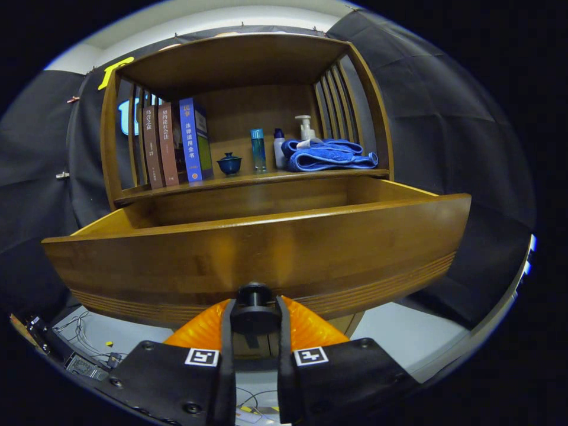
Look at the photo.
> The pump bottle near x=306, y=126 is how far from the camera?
about 21.4 in
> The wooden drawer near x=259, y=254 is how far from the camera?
about 5.4 in
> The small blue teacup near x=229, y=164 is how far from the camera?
about 20.4 in
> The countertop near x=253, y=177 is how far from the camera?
about 12.7 in
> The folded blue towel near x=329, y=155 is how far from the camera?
about 14.0 in
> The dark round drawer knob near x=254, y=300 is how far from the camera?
about 5.2 in
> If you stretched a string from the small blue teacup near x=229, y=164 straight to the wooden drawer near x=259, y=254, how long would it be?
about 17.6 in
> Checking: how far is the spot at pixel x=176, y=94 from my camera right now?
about 19.2 in
